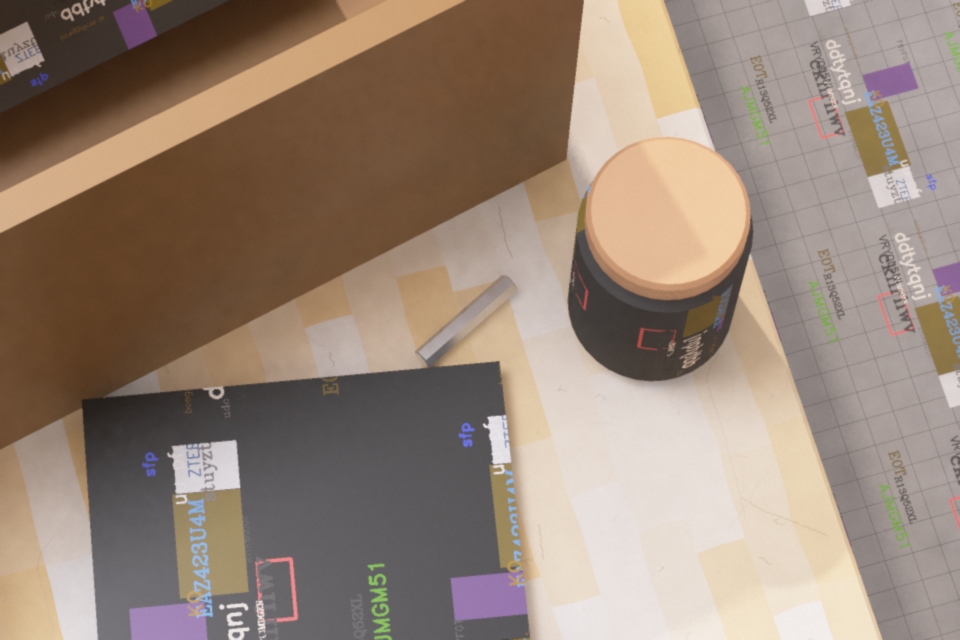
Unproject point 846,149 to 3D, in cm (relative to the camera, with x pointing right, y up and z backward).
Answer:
(25.6, 11.9, -233.0)

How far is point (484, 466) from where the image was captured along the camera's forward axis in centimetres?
137.9

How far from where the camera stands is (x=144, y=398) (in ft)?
4.548

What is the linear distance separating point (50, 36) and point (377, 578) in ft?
0.860

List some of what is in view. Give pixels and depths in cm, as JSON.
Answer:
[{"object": "jar", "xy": [659, 258], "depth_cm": 130.2}]

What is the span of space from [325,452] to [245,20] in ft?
0.666

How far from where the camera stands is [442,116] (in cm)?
131.4

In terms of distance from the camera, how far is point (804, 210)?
2.314 m

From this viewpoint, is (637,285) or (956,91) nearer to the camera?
(637,285)

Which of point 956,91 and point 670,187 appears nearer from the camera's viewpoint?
point 670,187

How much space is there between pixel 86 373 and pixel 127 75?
5.96 inches

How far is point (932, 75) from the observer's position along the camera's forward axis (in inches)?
92.49

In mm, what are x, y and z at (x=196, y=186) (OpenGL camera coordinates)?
(-106, 50, -1245)

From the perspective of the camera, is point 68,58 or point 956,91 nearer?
point 68,58

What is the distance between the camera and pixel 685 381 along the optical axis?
140.6cm

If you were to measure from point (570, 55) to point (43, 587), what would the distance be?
308 mm

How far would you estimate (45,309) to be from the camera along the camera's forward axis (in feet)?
4.188

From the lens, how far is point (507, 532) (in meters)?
1.370
